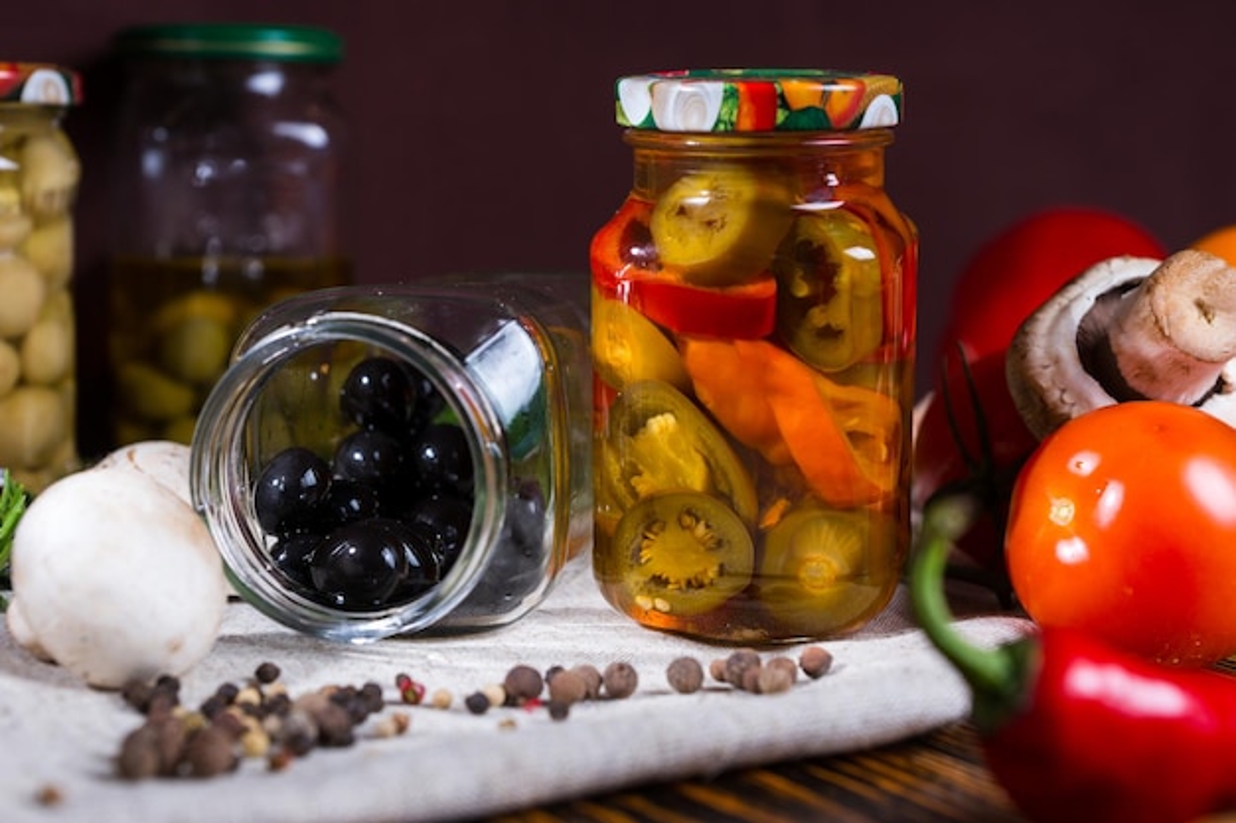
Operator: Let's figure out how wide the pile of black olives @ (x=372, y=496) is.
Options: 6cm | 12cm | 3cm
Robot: 6cm
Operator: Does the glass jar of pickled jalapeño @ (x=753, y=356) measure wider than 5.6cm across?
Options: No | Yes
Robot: Yes
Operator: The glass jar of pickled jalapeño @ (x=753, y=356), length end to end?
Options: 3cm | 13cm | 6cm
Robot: 13cm
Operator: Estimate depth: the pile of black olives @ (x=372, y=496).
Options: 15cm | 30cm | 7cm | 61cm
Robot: 61cm
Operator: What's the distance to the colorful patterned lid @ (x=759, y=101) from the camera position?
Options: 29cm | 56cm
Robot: 56cm
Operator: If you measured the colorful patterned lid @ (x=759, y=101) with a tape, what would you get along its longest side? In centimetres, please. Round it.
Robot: 6cm.
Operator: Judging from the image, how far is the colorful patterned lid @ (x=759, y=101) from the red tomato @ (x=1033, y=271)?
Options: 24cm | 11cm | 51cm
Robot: 24cm
